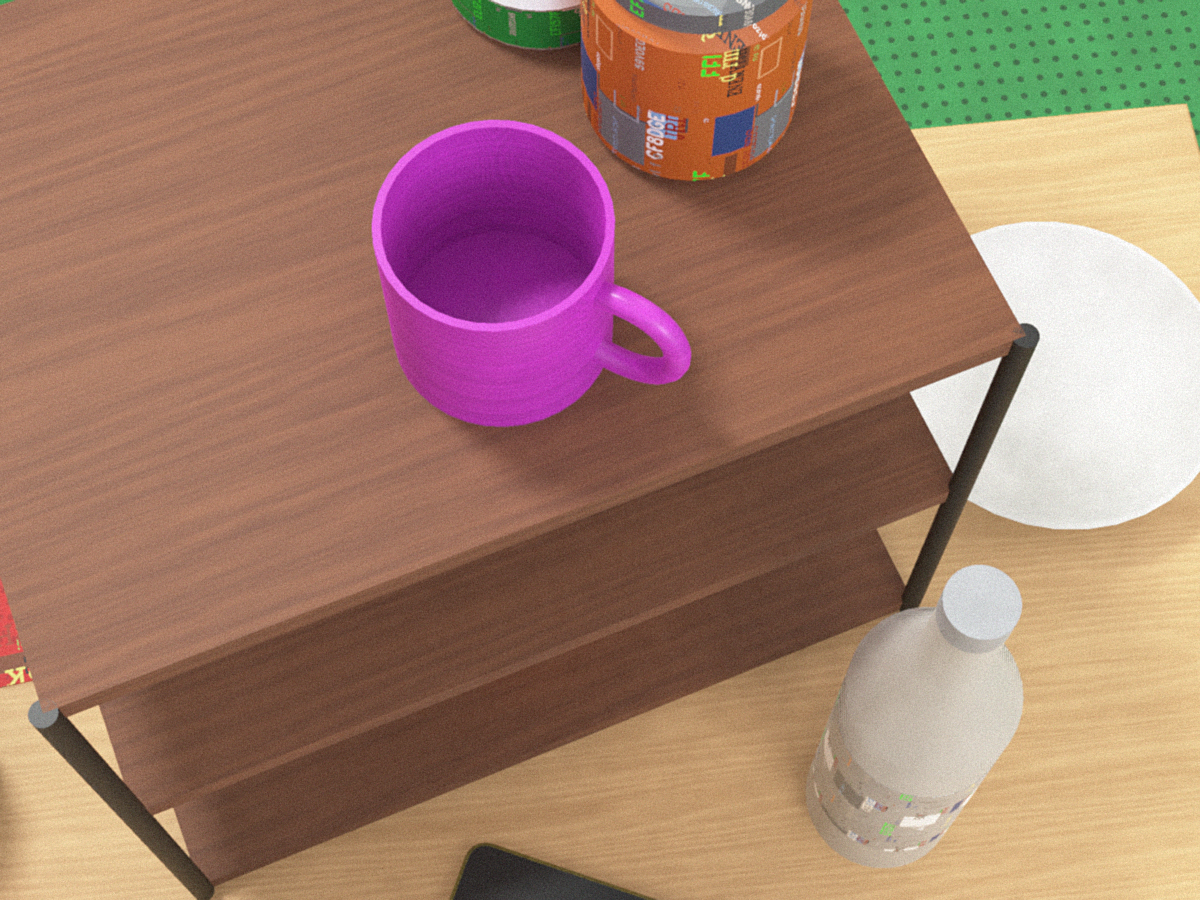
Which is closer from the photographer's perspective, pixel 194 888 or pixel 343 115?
pixel 343 115

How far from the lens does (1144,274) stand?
3.679 feet

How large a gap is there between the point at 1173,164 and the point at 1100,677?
0.33m

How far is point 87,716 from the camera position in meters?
1.05

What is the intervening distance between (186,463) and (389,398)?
0.08 m

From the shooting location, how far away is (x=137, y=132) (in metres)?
0.81

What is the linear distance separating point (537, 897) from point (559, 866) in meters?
0.02

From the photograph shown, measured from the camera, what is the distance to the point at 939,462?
3.031 ft

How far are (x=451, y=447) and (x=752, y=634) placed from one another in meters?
0.34

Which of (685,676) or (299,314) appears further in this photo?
(685,676)

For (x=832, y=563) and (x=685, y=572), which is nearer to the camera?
(x=685, y=572)

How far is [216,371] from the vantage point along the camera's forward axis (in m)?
0.77

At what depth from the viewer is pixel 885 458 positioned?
925 millimetres

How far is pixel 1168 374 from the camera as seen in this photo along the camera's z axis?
3.651ft

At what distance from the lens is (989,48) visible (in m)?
2.22

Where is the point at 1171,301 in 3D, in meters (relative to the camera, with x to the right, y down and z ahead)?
(0.319, -0.083, 1.116)

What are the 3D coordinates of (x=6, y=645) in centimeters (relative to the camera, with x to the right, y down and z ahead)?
(-31.6, 10.4, 106.2)
